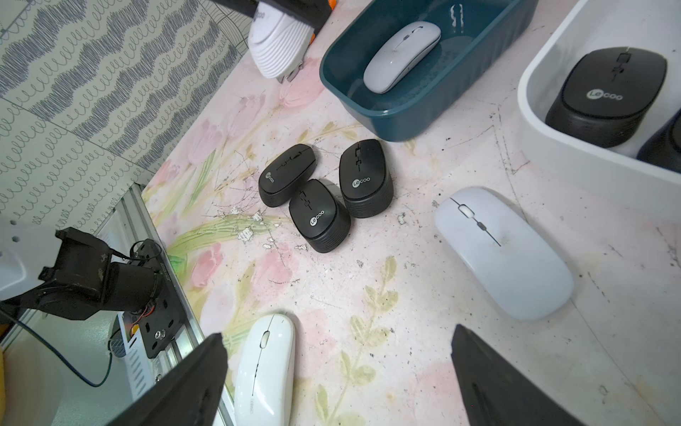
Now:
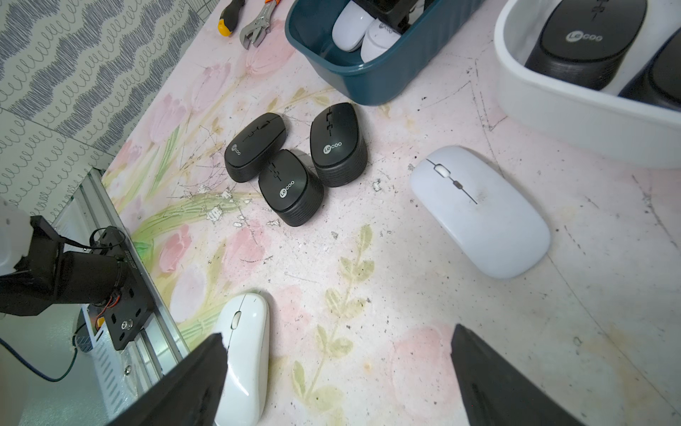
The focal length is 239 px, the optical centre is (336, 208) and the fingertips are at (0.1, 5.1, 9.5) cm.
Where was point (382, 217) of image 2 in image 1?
[407, 250]
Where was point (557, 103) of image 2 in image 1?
[576, 157]
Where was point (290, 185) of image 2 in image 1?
[320, 214]
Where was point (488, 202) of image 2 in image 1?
[511, 245]
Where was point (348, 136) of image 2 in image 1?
[376, 172]
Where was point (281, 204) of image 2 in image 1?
[311, 231]
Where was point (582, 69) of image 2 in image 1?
[603, 125]
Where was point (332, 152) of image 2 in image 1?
[361, 186]
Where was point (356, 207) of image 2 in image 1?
[381, 238]
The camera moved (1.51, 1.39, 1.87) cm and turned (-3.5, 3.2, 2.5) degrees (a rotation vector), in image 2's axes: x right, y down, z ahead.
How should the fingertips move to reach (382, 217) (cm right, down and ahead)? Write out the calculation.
Match in image 1: (407, 250)
Lens distortion: small, but non-square pixels can throw off triangulation
Estimated depth: about 23.3 cm
Right of the camera = (x - centre x) * depth / focal length = (382 - 336) * 23.3 / 239 = 4.5 cm
Down from the camera = (y - centre y) * depth / focal length = (217 - 208) * 23.3 / 239 = 0.9 cm
Offset = (right, down, depth) - fingertips = (4.5, 0.9, 23.3) - (0.1, 5.1, 9.5) = (4.4, -4.2, 13.8) cm
If I closed now, would that point be between the fingertips? no
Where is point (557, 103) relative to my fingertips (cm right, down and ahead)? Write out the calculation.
Match in image 1: (576, 157)
Lens distortion: small, but non-square pixels can throw off triangulation
Estimated depth: about 15.6 cm
Right of the camera: about 14.5 cm
Down from the camera: about -6.4 cm
Offset = (right, down, depth) - fingertips = (14.5, -6.4, 15.6) - (0.1, 5.1, 9.5) = (14.4, -11.5, 6.1) cm
If I closed now, would that point be between the fingertips? no
